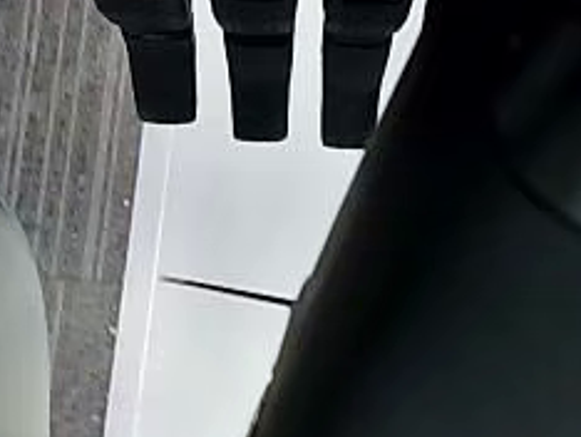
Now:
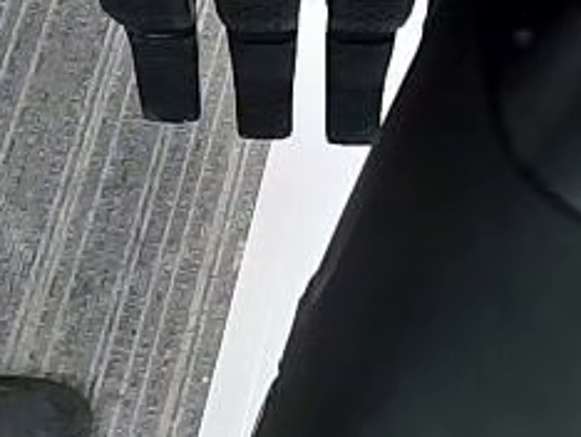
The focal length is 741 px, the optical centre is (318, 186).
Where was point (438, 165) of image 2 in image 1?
on the gripper
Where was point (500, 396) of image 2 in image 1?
on the gripper
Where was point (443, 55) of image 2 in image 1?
on the gripper
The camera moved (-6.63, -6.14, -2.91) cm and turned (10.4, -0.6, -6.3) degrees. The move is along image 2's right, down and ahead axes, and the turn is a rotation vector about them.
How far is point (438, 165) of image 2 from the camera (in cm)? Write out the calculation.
Match in image 1: it moves with the camera, so can't triangulate
Depth ≈ 5.5 cm
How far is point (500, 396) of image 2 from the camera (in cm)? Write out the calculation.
Match in image 1: it moves with the camera, so can't triangulate
Depth ≈ 6.2 cm
